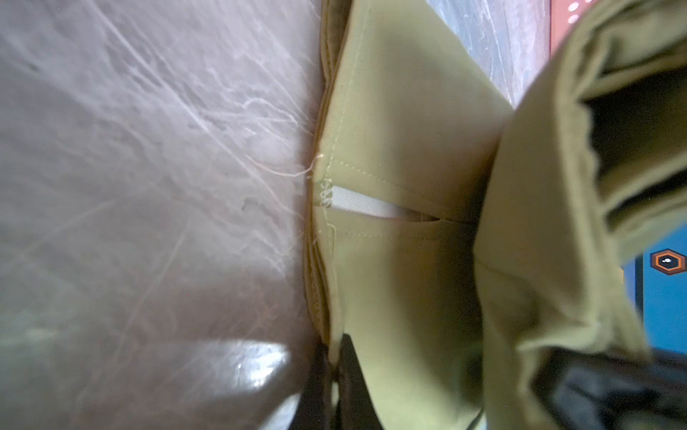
The image puts the surface at column 141, row 132 at a depth of 0.063 m.
The camera is separated from the surface at column 254, row 272 by 0.082 m.
The depth of the surface at column 332, row 58 is 0.094 m.
